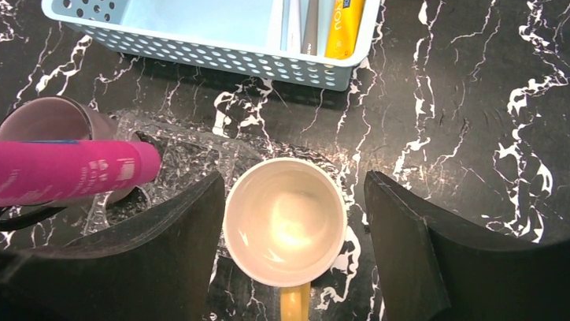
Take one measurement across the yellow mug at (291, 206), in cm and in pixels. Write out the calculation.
Physical size ≈ 8.1 cm
Endpoints: (256, 280), (312, 164)
Size in pixels = √((312 − 256)² + (280 − 164)²) = 129 px
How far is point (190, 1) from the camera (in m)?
0.384
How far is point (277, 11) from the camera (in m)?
0.365
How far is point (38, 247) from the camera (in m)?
0.342
